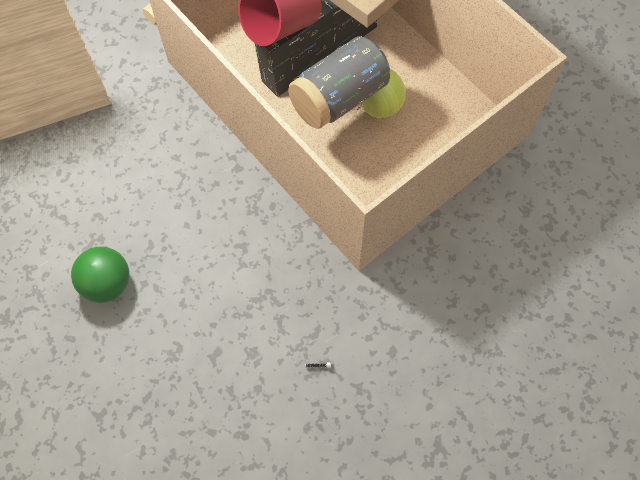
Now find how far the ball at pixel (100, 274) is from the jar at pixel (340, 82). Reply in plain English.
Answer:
Looks like 35.3 centimetres.
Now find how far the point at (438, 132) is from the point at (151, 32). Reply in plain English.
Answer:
Looks like 42.5 centimetres.
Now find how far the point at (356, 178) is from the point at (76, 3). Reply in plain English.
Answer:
Looks like 48.4 centimetres.
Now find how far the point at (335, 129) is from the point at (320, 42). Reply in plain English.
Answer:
Looks like 11.5 centimetres.
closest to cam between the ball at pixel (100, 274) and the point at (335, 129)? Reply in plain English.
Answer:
The ball at pixel (100, 274), it seems.
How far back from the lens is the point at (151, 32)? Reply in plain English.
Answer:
Depth: 111.2 centimetres.
